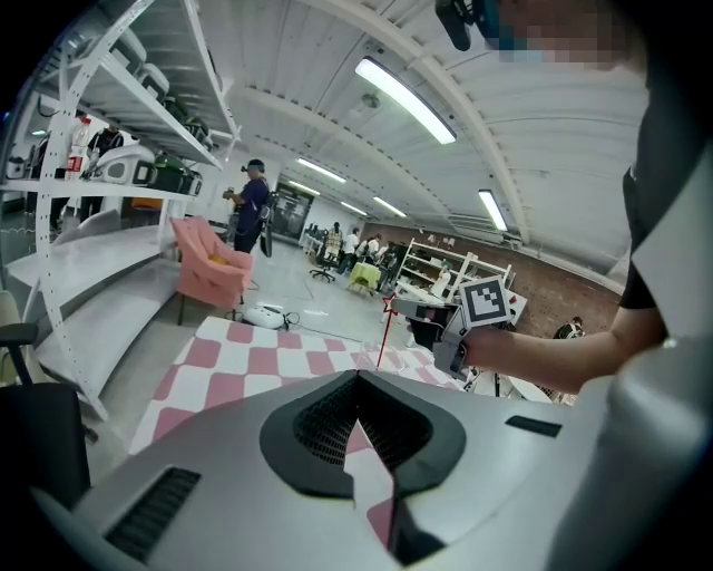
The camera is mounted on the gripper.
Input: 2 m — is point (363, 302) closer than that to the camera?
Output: No.
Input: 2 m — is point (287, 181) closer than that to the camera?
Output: No.
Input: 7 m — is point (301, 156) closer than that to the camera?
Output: Yes.
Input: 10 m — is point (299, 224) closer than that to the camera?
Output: Yes.
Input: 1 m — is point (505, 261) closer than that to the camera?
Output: No.
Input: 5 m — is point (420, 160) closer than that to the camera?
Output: Yes.
